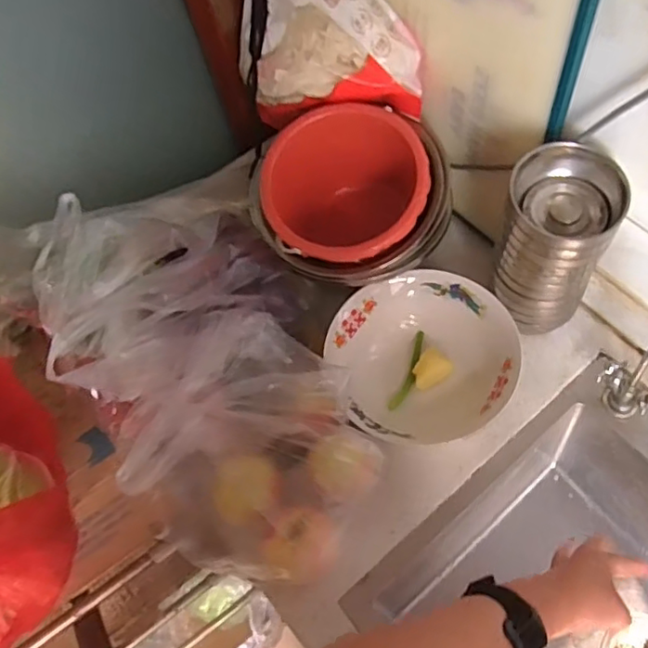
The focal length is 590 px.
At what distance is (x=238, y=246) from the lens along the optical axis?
2.364ft

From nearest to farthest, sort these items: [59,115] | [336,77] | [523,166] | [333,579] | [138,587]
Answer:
[523,166] < [333,579] < [336,77] < [138,587] < [59,115]

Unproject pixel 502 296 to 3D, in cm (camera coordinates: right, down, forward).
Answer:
(22.2, -3.1, 69.7)

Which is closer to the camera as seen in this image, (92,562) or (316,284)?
(92,562)

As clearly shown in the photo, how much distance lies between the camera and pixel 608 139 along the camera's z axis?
0.565 metres

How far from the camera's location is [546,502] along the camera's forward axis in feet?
2.700

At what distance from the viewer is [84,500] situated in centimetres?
66.6

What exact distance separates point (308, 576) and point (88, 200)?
0.723 m

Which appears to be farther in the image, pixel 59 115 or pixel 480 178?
pixel 59 115

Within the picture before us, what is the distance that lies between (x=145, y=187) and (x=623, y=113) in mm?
810

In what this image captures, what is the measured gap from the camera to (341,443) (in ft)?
1.980

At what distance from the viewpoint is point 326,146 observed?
2.491ft

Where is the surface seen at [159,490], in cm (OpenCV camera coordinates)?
(-15.2, 16.5, 59.7)

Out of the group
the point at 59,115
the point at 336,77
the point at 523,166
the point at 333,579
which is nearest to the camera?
the point at 523,166

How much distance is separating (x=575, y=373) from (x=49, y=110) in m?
0.802

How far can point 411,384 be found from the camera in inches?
28.71

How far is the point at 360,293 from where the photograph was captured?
2.440ft

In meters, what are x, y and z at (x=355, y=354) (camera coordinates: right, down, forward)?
(0.045, 0.040, 0.724)

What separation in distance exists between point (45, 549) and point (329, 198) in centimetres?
50.9

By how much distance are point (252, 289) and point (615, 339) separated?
465 mm

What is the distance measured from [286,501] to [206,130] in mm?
727

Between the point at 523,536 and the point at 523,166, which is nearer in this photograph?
the point at 523,166

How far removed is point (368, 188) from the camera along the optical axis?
81.6cm
